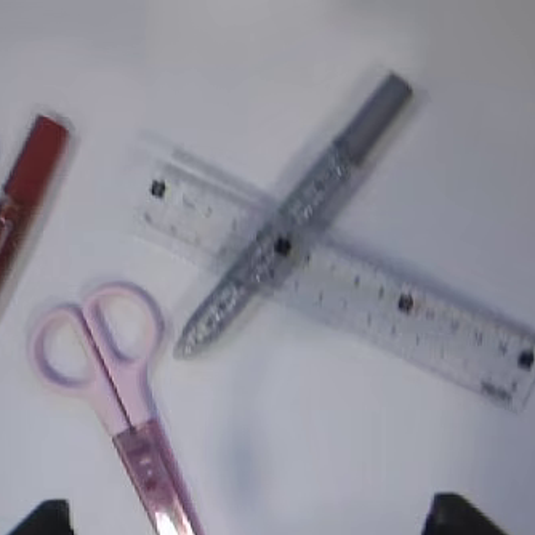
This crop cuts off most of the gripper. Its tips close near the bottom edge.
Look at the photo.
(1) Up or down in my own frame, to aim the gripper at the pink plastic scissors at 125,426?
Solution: down
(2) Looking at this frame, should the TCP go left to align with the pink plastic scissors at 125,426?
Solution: Yes
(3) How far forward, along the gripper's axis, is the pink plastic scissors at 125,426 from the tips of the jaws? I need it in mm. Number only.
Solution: 171
